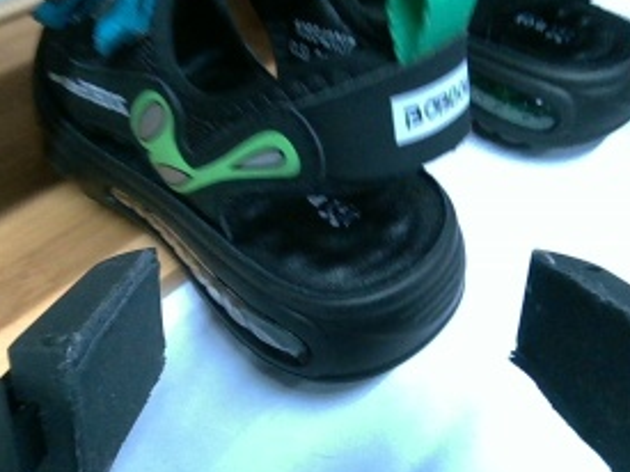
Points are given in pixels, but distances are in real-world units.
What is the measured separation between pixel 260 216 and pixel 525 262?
0.10 m

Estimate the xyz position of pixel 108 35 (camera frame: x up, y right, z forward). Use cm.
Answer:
(4.9, -5.1, 12.1)

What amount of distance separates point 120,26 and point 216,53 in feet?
0.09

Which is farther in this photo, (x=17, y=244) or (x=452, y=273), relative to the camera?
(x=17, y=244)

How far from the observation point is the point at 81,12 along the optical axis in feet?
0.49

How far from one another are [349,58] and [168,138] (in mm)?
50

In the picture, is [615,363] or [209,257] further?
[209,257]

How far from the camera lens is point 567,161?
208 mm

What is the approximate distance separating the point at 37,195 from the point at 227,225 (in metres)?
0.10

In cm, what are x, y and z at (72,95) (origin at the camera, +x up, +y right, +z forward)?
(4.4, -7.5, 15.1)

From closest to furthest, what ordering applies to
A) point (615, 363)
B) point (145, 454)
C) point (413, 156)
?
point (615, 363) → point (413, 156) → point (145, 454)

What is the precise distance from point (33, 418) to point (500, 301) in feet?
0.46

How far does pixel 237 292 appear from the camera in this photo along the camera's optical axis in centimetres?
12.9

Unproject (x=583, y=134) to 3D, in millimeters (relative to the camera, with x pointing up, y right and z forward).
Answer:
(39, 102, 193)

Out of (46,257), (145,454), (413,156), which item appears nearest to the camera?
(413,156)

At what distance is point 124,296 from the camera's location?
0.263 ft

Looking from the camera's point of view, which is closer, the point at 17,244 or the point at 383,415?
the point at 383,415

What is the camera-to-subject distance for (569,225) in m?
0.19

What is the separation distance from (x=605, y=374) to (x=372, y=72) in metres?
0.06

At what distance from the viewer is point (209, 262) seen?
134mm

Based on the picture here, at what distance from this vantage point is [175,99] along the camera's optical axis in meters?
0.12

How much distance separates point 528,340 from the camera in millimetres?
96

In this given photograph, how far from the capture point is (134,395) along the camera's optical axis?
0.08 meters
